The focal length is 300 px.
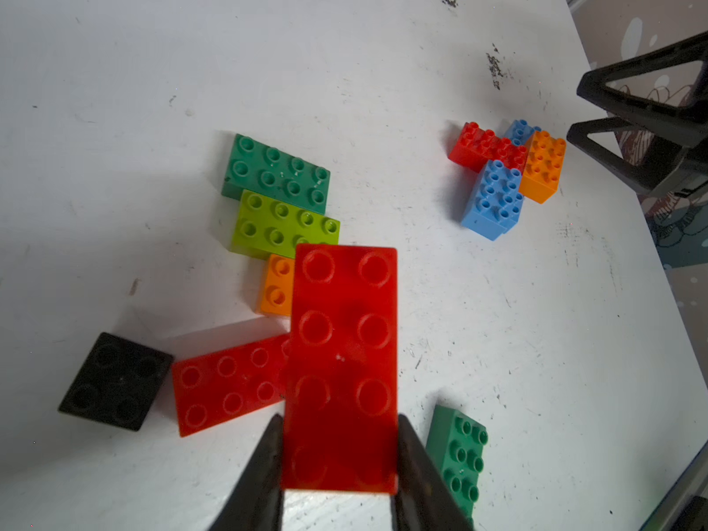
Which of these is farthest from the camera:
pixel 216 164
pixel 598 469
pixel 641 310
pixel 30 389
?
pixel 641 310

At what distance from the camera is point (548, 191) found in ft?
0.94

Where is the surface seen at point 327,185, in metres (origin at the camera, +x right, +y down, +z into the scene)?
(-0.019, -0.050, 0.198)

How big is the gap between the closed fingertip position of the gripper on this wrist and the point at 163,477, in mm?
108

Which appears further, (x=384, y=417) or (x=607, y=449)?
(x=607, y=449)

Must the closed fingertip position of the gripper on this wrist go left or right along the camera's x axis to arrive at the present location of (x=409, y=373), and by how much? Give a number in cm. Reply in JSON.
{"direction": "right", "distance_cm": 4.5}

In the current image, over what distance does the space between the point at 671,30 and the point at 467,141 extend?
1.667ft

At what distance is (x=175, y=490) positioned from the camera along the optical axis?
14.2 cm

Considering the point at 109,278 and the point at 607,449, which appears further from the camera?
the point at 607,449

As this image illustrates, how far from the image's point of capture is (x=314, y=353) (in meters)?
0.08

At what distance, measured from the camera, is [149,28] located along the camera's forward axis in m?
0.18

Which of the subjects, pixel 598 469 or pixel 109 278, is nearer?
pixel 109 278

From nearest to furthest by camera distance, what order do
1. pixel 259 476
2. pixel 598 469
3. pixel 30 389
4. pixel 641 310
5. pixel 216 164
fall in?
pixel 259 476 < pixel 30 389 < pixel 216 164 < pixel 598 469 < pixel 641 310

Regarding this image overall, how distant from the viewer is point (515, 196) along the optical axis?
26.6cm

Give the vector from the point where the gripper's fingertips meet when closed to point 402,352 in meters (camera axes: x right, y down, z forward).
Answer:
(0.040, 0.010, 0.126)

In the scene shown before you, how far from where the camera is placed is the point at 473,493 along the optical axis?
0.657 feet

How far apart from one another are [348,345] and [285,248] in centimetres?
10.1

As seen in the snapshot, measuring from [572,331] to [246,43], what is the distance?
0.40 m

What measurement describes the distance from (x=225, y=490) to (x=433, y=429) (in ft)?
0.46

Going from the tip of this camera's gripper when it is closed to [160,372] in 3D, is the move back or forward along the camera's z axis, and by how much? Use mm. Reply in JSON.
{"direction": "forward", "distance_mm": 36}

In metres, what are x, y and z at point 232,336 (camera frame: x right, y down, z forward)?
(-0.070, 0.038, 0.168)

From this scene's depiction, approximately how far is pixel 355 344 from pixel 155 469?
0.428 ft

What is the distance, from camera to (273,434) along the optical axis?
0.08m

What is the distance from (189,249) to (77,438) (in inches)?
3.71

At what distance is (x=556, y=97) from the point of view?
17.29 inches

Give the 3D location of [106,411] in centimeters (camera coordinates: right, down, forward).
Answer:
(-10.4, 5.7, 12.0)

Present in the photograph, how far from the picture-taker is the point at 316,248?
8.8cm
